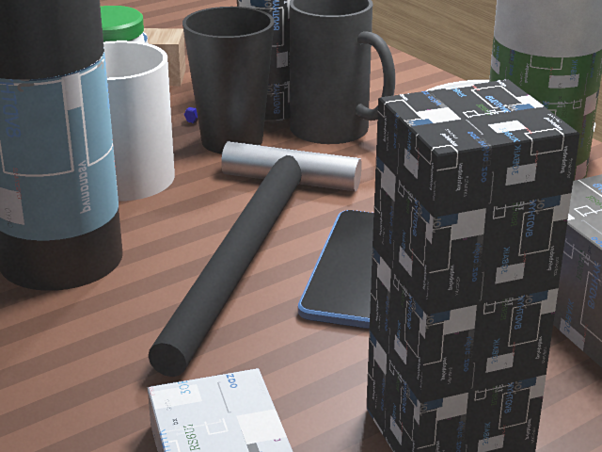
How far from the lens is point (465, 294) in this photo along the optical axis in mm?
544

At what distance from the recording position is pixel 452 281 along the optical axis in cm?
53.7

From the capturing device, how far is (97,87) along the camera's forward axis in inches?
28.27

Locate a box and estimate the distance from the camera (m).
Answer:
(466, 266), 0.535 m

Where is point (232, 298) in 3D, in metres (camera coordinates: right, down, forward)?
(-0.046, 0.049, 0.755)

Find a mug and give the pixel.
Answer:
(334,70)

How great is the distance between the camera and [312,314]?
72.8 centimetres

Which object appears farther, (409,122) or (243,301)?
(243,301)

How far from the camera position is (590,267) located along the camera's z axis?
677mm

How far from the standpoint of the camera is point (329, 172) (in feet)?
2.874

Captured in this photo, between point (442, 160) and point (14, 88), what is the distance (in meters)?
0.311

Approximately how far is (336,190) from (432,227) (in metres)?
0.374

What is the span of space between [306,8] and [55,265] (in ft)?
1.134

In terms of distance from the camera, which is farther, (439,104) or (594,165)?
(594,165)

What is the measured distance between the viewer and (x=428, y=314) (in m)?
0.542

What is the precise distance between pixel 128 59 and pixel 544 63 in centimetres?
34.1

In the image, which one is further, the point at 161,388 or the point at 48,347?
the point at 48,347

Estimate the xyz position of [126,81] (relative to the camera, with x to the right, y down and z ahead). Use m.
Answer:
(-0.129, -0.107, 0.826)

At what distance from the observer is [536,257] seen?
0.548 m
